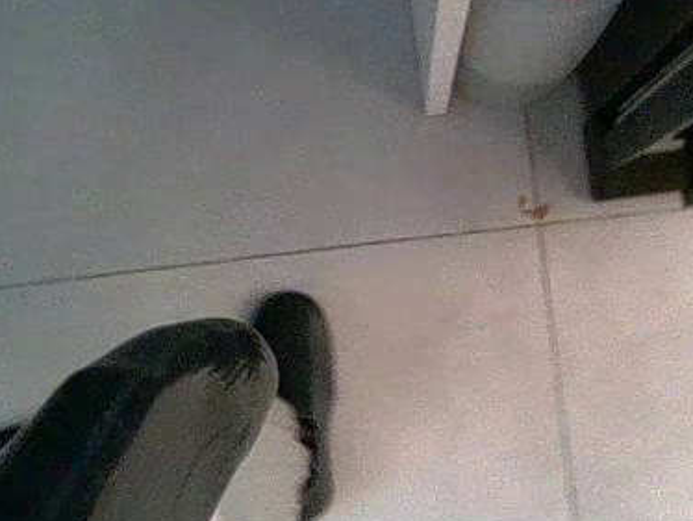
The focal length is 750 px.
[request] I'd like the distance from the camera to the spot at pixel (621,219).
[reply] approx. 62.5 centimeters
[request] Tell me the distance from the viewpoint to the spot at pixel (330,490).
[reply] approx. 65.0 centimeters
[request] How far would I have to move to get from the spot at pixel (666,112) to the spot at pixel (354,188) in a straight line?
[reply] approx. 30.3 centimeters
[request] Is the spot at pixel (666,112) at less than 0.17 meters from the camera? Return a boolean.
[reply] false
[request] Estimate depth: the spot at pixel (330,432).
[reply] approx. 65.8 centimeters
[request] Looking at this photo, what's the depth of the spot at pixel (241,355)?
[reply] approx. 9.6 centimeters
